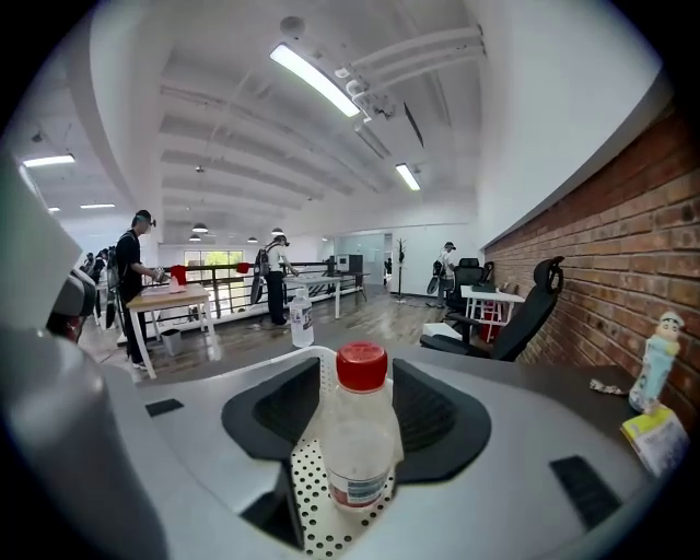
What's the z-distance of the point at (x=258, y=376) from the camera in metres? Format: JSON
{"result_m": 0.20}
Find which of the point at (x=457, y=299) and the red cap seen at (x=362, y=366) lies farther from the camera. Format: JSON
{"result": "point at (x=457, y=299)"}
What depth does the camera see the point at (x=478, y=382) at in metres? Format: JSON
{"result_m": 0.31}
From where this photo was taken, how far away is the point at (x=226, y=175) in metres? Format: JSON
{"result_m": 3.50}
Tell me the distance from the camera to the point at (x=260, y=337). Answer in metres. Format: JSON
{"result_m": 2.09}
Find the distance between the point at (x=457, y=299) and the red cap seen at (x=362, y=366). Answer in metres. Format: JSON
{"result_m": 2.85}
